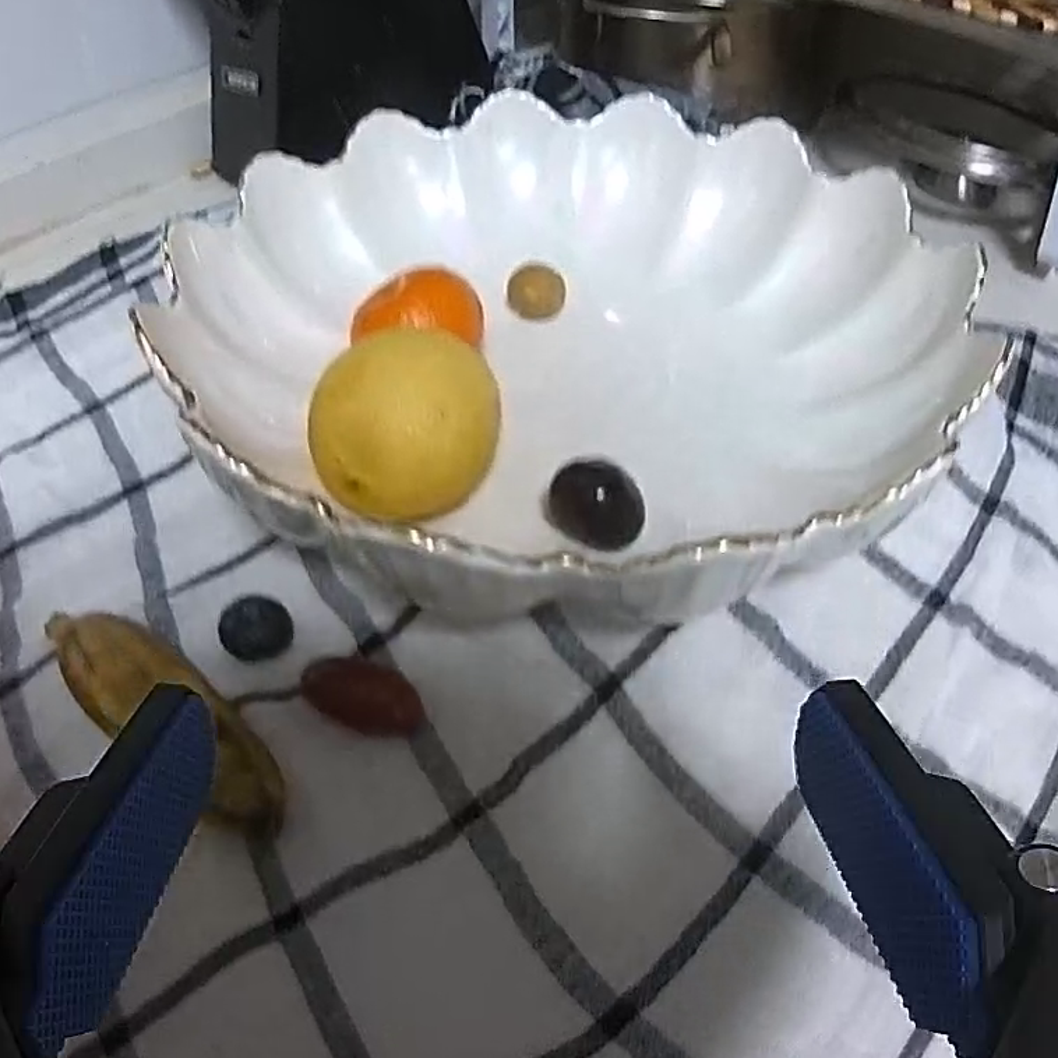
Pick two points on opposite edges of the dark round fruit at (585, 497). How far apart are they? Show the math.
Actual size ≈ 2.9 cm
Edge pixels: (553, 480), (642, 527)
Size in the image = √((642 − 553)² + (527 − 480)²) = 101 px
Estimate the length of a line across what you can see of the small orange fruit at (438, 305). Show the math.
Actual size ≈ 4.2 cm
Edge pixels: (361, 304), (482, 307)
Size in the image = √((482 − 361)² + (307 − 304)²) = 121 px
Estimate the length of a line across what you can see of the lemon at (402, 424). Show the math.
Actual size ≈ 5.4 cm
Edge pixels: (308, 414), (497, 435)
Size in the image = √((497 − 308)² + (435 − 414)²) = 190 px
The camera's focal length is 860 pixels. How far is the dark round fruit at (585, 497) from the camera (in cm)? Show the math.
Distance from the camera = focal length × actual size / size in the image = 860 × 2.9 / 101 = 24.7 cm
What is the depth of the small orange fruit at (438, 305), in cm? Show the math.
Distance from the camera = focal length × actual size / size in the image = 860 × 4.2 / 121 = 29.9 cm
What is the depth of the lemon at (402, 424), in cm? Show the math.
Distance from the camera = focal length × actual size / size in the image = 860 × 5.4 / 190 = 24.4 cm
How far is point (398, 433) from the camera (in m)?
0.229
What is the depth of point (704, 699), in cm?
22.1
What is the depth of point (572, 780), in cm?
20.5
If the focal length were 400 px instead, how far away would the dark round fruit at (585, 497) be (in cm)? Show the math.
Distance from the camera = focal length × actual size / size in the image = 400 × 2.9 / 101 = 11.5 cm
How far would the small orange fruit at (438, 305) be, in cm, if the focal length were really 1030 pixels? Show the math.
Distance from the camera = focal length × actual size / size in the image = 1030 × 4.2 / 121 = 35.8 cm
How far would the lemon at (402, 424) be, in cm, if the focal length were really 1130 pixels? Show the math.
Distance from the camera = focal length × actual size / size in the image = 1130 × 5.4 / 190 = 32.1 cm
